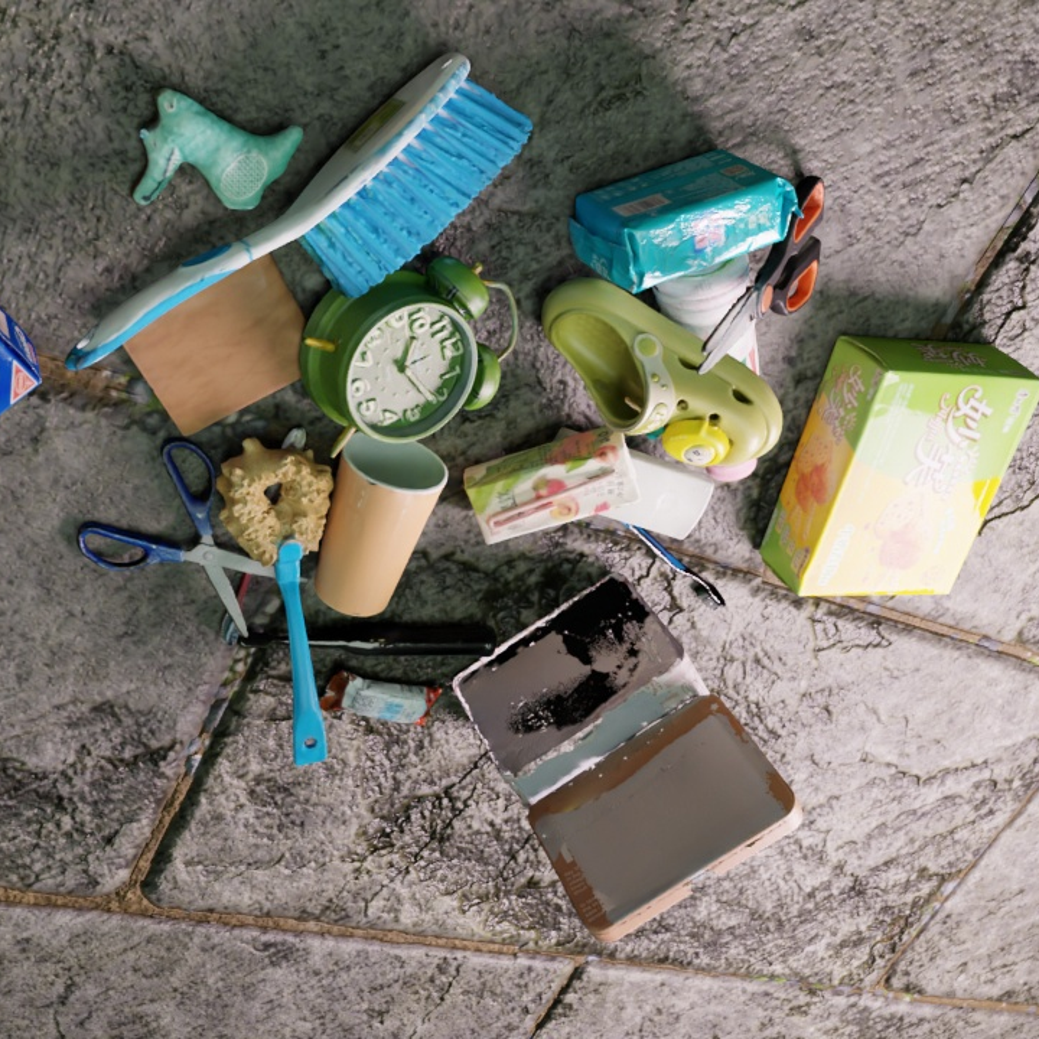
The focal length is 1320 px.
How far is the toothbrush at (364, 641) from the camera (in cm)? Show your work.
Edge pixels: (234, 638), (496, 638)
Physical span across the view ≈ 20.8 cm
Span in pixels = 496 - 234 = 262 px
Depth = focal length × physical span / span in pixels = 1320 × 20.8 / 262 = 104.8 cm
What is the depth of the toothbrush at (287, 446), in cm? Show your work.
Edge pixels: (307, 432), (237, 639)
Physical span across the view ≈ 16.1 cm
Span in pixels = √((307 - 237)² + (639 - 432)²) = 219 px
Depth = focal length × physical span / span in pixels = 1320 × 16.1 / 219 = 97.0 cm
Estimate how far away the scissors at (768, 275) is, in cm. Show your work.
Edge pixels: (820, 178), (706, 373)
Physical span across the view ≈ 15.2 cm
Span in pixels = √((820 - 706)² + (373 - 178)²) = 226 px
Depth = focal length × physical span / span in pixels = 1320 × 15.2 / 226 = 88.8 cm
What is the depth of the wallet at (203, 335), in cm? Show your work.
Edge pixels: (153, 393), (300, 308)
Physical span across the view ≈ 11.3 cm
Span in pixels = √((300 - 153)² + (393 - 308)²) = 170 px
Depth = focal length × physical span / span in pixels = 1320 × 11.3 / 170 = 87.7 cm
